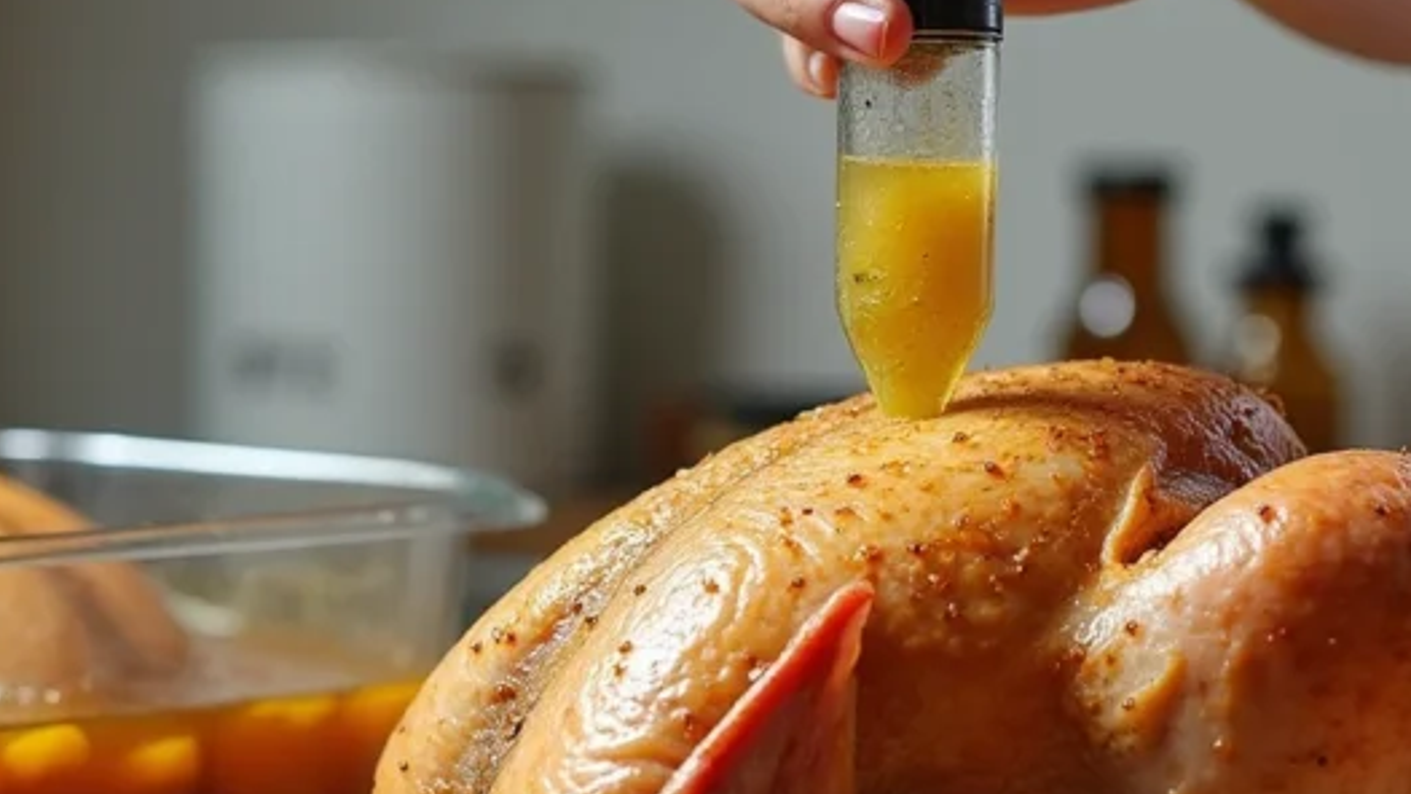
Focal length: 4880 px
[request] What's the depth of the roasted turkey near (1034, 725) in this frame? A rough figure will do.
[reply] 1.15 m, roughly.
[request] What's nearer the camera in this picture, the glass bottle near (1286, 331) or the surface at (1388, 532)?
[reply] The surface at (1388, 532) is in front.
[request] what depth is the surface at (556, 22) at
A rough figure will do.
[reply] Somewhere near 3.29 m.
